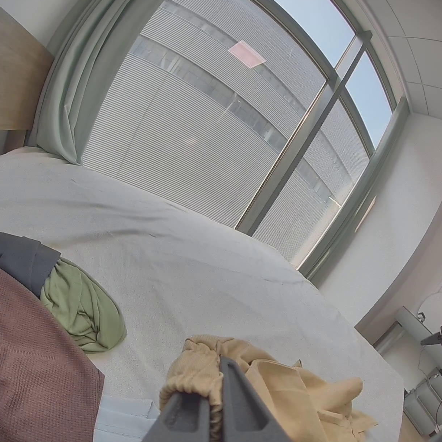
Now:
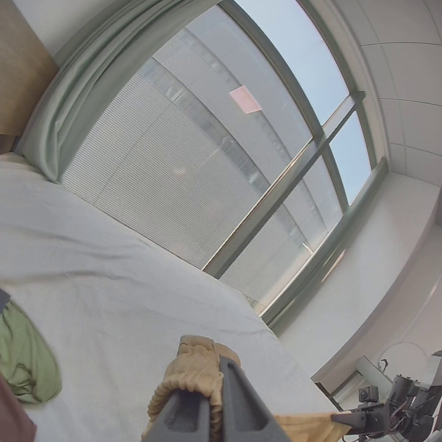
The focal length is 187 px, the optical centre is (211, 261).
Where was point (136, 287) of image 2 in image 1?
[177, 243]
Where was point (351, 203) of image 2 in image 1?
[376, 147]
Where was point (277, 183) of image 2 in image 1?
[294, 137]
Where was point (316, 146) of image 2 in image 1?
[332, 90]
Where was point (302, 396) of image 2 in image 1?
[350, 341]
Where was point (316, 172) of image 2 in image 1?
[334, 119]
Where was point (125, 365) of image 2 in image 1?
[184, 308]
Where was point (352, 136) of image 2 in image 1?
[366, 77]
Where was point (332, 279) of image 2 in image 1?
[365, 228]
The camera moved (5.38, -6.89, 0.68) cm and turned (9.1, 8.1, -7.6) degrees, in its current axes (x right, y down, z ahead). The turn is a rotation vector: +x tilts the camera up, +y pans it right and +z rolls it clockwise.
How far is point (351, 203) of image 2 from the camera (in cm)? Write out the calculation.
Same point in image 1: (376, 147)
Lens distortion: too large to triangulate
Depth by eye ~ 197.2 cm
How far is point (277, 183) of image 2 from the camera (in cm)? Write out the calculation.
Same point in image 1: (294, 137)
Lens distortion: too large to triangulate
Depth by eye ~ 150.7 cm
